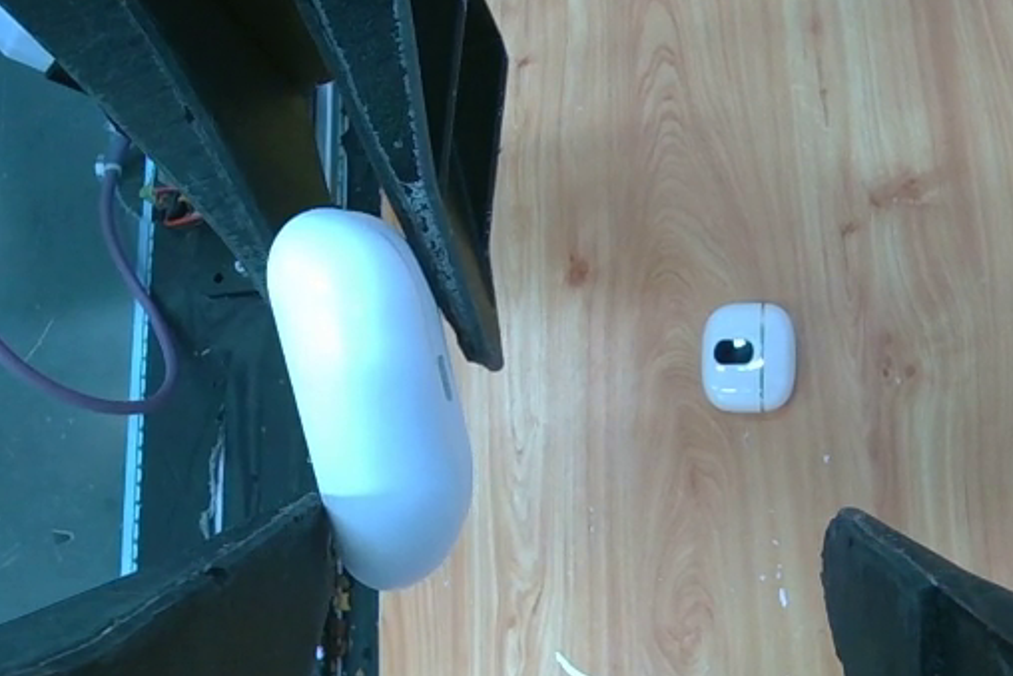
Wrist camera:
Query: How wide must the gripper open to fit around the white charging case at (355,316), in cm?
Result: 2.5 centimetres
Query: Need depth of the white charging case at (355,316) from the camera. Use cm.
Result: 13.0 centimetres
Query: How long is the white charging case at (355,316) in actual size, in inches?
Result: 2.6 inches
